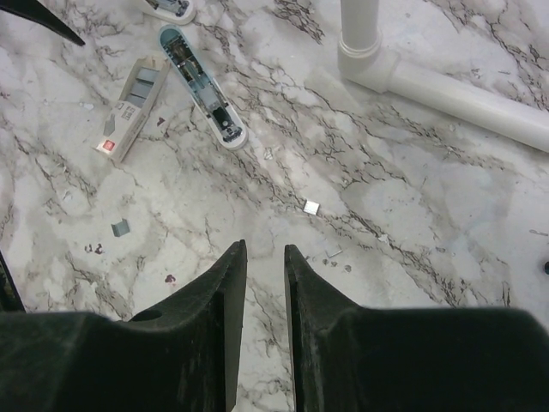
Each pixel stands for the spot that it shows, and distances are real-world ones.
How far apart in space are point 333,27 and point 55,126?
0.990 feet

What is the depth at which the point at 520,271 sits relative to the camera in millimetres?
250

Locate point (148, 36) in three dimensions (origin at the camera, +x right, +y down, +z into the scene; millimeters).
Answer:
(-135, -181, 351)

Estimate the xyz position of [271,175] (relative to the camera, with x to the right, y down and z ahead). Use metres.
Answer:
(-0.005, -0.029, 0.299)

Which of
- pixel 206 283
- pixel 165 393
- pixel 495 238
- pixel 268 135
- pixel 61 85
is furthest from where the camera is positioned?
pixel 61 85

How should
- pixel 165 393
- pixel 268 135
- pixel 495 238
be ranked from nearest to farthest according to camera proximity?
pixel 165 393 < pixel 495 238 < pixel 268 135

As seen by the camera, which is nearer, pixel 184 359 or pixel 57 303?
pixel 184 359

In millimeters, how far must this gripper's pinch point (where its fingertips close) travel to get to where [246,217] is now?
149

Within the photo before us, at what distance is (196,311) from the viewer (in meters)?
0.078

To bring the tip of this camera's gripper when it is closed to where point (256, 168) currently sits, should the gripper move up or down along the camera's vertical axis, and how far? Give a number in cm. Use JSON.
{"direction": "up", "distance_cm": 5.5}

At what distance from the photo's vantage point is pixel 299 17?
32.3 centimetres

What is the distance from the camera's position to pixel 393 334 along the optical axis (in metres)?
0.032

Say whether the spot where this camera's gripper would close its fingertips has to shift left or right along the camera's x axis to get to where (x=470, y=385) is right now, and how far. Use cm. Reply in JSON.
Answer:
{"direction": "right", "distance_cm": 2.3}

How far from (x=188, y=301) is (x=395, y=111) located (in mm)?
263

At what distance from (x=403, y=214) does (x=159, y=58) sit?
27.5 centimetres

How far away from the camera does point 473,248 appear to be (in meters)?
0.259

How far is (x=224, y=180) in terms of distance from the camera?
0.306m

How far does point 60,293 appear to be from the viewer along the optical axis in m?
0.315

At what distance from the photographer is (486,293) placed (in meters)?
0.252

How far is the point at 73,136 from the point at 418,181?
339mm

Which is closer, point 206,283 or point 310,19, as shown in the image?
point 206,283

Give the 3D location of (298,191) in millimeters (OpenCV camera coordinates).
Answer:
(18, -14, 292)

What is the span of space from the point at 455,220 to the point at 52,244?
0.368 meters

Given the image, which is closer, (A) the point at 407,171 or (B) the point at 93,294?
(A) the point at 407,171

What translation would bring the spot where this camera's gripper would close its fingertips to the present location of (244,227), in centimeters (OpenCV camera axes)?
(-2.2, -0.2, 14.6)

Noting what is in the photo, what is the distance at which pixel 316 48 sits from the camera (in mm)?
314

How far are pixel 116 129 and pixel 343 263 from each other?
0.784ft
